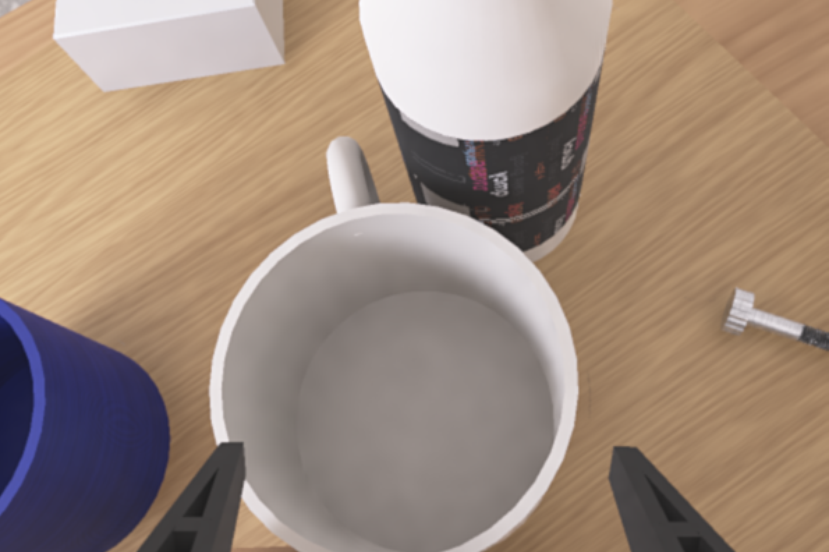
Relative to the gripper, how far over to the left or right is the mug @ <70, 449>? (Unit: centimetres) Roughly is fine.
From here, 9 centimetres left.

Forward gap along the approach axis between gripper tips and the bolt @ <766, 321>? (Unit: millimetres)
About 89 millimetres.

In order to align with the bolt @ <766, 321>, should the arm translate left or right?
Should be right.

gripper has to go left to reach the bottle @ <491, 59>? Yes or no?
no

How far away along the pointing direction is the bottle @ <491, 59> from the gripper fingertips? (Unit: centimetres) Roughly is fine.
The bottle @ <491, 59>: 4 centimetres.

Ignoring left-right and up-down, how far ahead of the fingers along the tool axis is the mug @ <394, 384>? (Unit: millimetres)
The mug @ <394, 384> is 96 millimetres ahead.

